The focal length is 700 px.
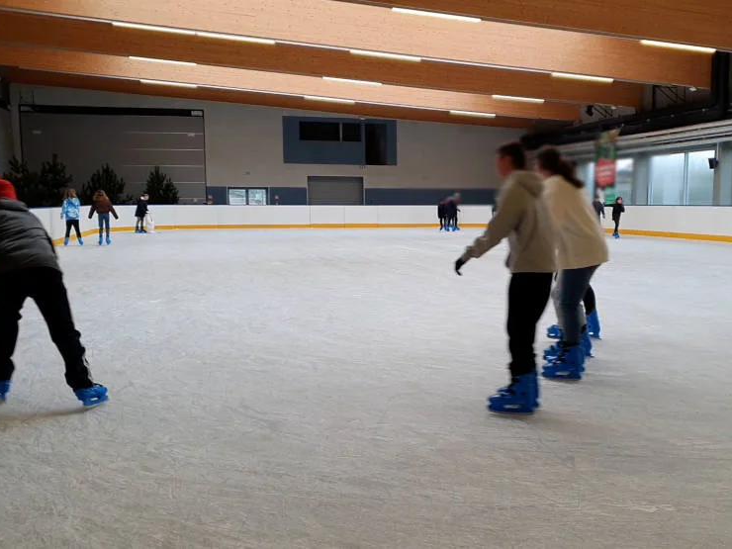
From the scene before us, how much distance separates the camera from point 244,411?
398 cm

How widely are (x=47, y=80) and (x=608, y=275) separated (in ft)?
83.1

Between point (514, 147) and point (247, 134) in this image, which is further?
point (247, 134)

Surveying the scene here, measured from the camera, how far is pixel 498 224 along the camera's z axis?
3589 mm

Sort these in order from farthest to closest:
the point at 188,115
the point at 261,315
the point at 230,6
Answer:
the point at 188,115 → the point at 230,6 → the point at 261,315

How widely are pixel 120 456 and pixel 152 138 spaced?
3028cm

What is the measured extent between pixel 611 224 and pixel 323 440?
2369 centimetres

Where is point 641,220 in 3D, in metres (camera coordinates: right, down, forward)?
(9.52, -1.88, 23.59)

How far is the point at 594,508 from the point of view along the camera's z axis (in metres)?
2.61

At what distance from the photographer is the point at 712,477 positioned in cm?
288

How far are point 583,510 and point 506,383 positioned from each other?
1.92m

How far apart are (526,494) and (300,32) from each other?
14.4 meters

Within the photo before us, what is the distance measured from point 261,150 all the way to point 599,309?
88.2 feet

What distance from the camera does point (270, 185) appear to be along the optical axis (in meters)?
32.9

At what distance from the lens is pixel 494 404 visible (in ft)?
12.8

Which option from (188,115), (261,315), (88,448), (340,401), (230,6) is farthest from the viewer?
(188,115)

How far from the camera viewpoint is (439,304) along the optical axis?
26.4 feet

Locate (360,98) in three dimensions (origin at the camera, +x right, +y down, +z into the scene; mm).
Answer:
(-182, -6411, 25541)

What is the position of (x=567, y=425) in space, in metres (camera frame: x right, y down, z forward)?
(1.07, 0.80, 3.64)

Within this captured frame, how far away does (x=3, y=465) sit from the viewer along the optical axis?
10.6ft

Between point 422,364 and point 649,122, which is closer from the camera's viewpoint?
point 422,364

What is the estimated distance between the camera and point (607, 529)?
2443mm

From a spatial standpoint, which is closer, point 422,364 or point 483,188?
point 422,364
